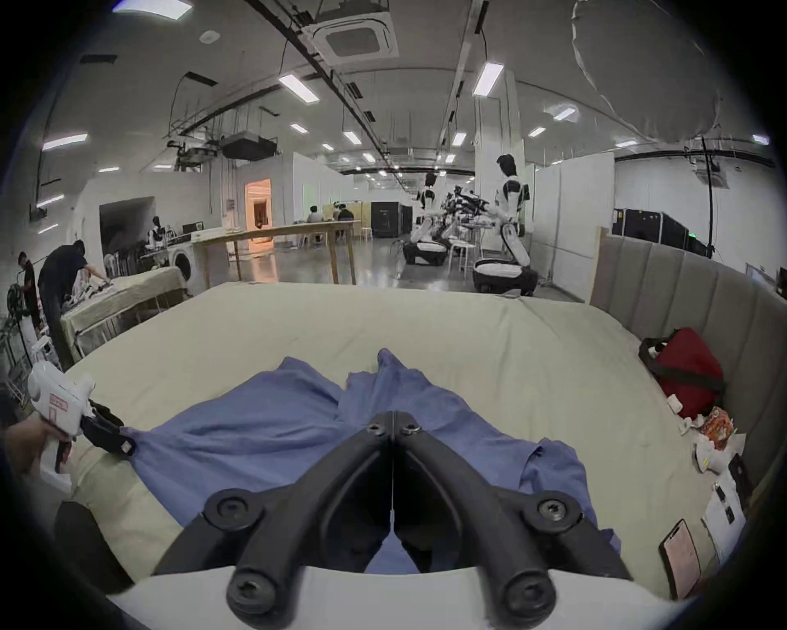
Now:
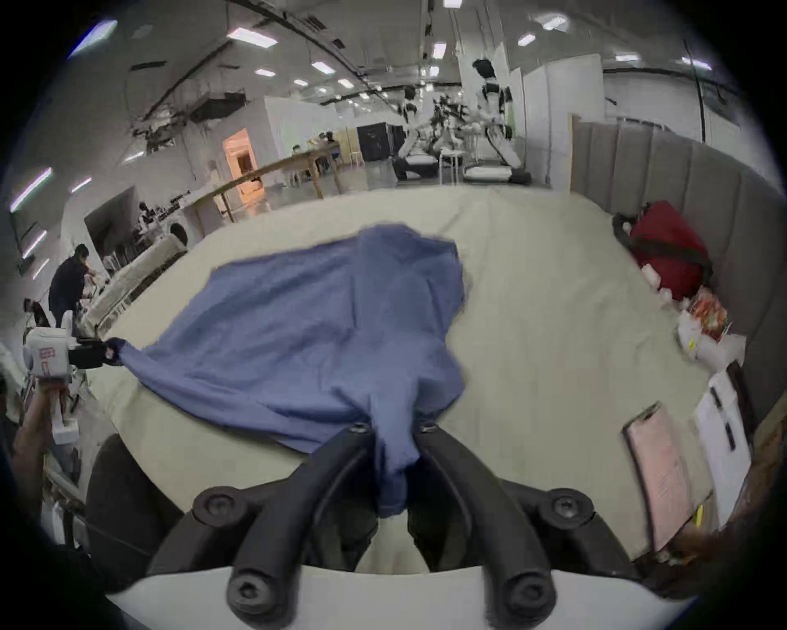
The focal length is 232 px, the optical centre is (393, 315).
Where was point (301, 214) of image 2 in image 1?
[325, 300]
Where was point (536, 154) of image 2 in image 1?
[541, 248]
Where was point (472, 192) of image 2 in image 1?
[506, 307]
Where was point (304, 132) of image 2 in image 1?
[321, 197]
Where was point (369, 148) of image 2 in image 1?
[379, 225]
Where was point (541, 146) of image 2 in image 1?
[546, 241]
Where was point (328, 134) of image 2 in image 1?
[343, 204]
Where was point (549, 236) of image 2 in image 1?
[593, 372]
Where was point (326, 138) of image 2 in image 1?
[340, 208]
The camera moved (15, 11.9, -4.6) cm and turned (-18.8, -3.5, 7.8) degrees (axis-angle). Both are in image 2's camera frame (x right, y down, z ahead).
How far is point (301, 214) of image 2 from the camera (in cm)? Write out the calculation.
In image 1: (325, 300)
Lens distortion: too large to triangulate
Depth by eye ≈ 86.6 cm
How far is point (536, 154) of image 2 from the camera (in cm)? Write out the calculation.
In image 1: (541, 248)
Lens distortion: too large to triangulate
Depth by eye ≈ 240.0 cm
